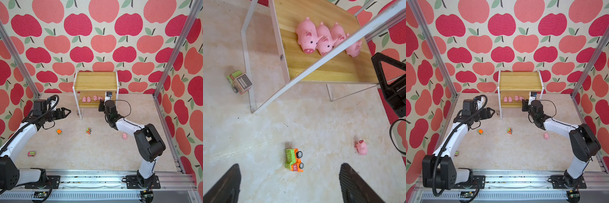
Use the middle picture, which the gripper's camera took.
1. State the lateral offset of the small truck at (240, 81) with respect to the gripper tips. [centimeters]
10.0 centimeters left
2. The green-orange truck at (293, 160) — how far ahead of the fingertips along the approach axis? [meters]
0.143 meters
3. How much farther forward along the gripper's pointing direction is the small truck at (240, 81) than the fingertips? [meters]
0.196 meters
